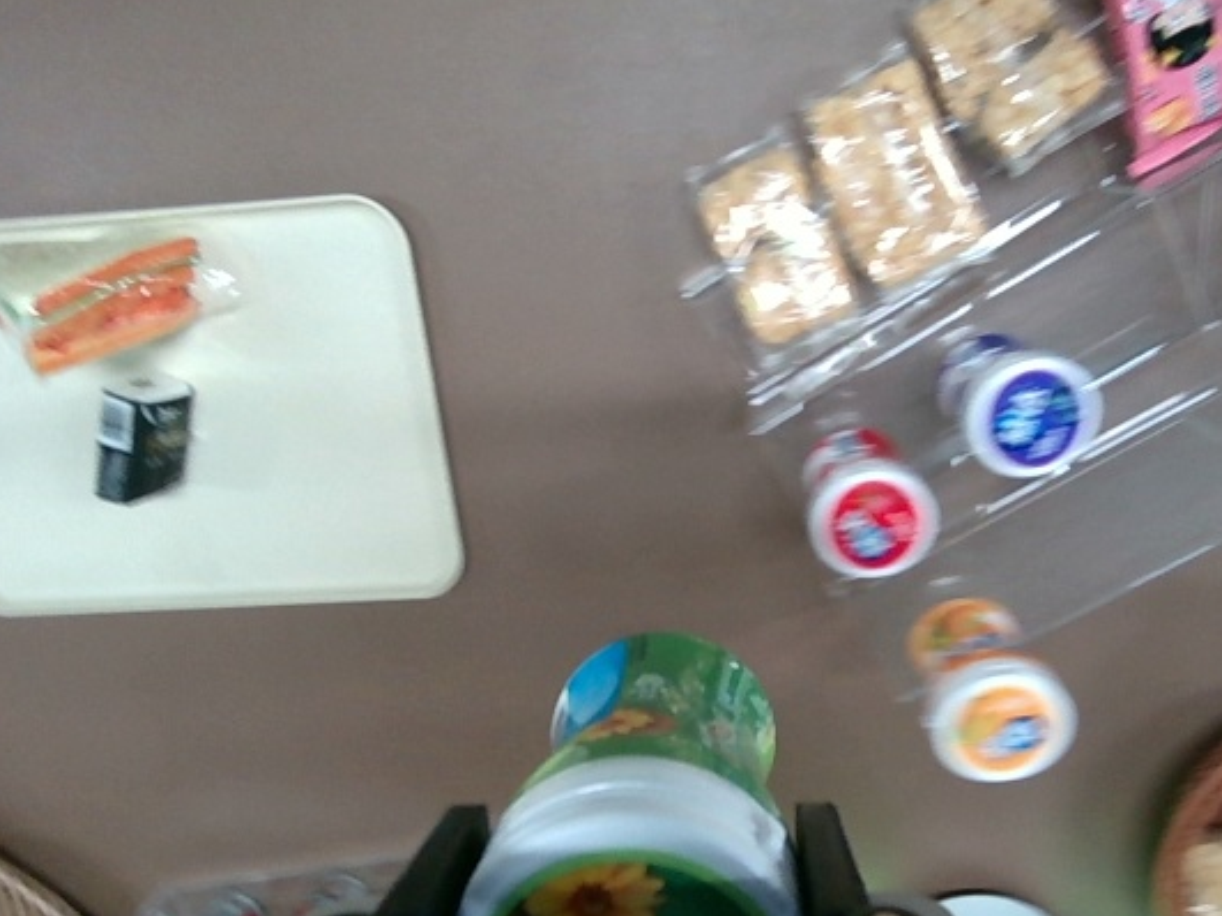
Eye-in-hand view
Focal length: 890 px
Let me know the length of the small black box at column 143, row 410. Give it in millimeters. Format: JSON -> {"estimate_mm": 77}
